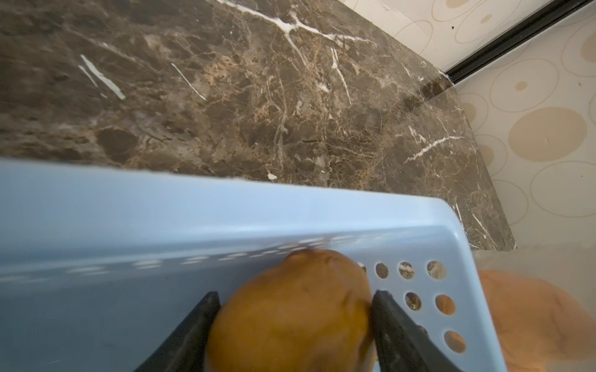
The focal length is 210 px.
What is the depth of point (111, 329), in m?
0.08
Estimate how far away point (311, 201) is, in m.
0.06
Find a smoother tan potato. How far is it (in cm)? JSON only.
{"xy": [292, 322], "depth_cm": 6.6}
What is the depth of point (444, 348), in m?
0.10
